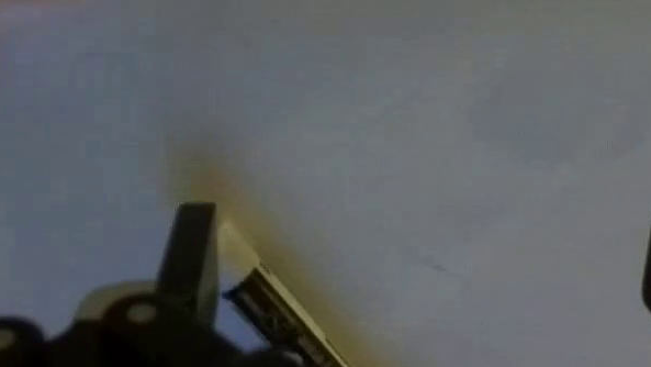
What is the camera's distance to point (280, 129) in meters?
0.266

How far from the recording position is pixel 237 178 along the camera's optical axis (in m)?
0.270

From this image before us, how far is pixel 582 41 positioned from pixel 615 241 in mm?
71

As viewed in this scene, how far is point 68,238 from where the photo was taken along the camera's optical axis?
0.892 feet

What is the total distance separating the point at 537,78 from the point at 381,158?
0.189 ft

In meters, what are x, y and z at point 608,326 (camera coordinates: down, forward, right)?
(0.050, 0.294, 0.099)

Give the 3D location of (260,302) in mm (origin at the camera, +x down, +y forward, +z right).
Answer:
(38, 264, -21)

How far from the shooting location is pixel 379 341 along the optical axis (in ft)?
0.957

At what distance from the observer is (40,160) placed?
0.263 m

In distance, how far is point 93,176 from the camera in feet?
0.873

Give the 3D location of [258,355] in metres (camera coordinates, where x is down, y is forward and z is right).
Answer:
(0.021, 0.099, -0.008)

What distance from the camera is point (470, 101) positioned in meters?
0.268

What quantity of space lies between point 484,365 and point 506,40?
11.6cm

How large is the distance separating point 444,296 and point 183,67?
120mm

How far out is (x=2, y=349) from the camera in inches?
4.11

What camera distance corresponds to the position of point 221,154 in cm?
26.7

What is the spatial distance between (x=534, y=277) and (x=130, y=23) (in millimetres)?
163

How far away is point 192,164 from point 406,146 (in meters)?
0.072
